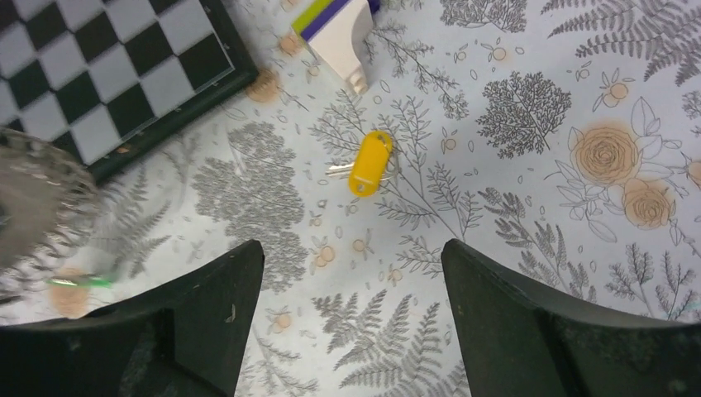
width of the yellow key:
0.022 m.
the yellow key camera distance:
0.255 m.
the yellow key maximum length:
0.049 m.
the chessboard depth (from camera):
0.281 m.
